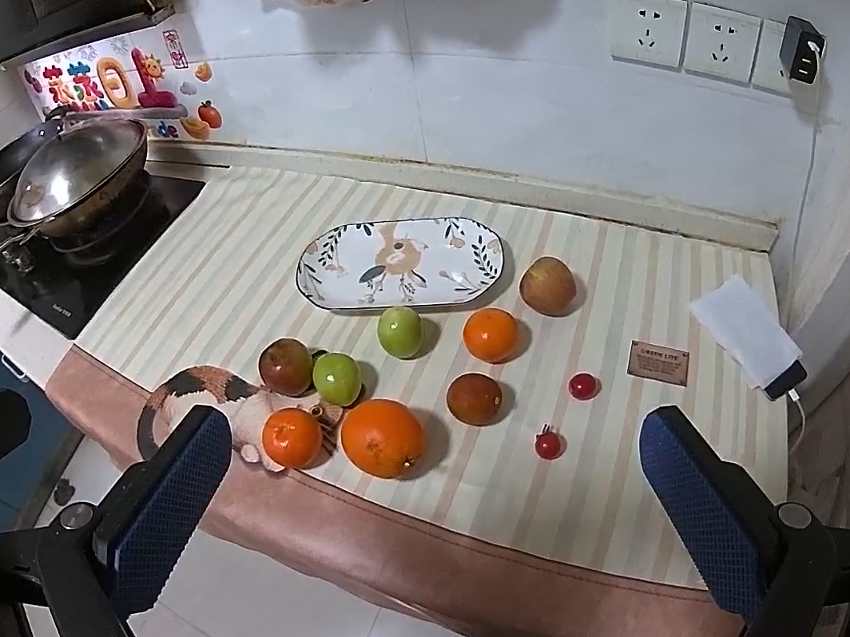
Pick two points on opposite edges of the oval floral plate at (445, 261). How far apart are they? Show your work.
True size: about 27.6 cm
Edges: (297, 271), (503, 258)
Size in pixels = sqrt((503 - 297)^2 + (271 - 258)^2) = 206 px
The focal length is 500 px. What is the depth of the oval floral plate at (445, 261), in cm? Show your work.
Distance from the camera = focal length * true size / size in pixels = 500 * 27.6 / 206 = 67.0 cm
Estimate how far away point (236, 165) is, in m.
0.906
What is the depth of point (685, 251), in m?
0.639
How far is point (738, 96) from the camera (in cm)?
49.6
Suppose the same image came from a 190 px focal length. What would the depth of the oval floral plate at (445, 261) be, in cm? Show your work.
Distance from the camera = focal length * true size / size in pixels = 190 * 27.6 / 206 = 25.5 cm
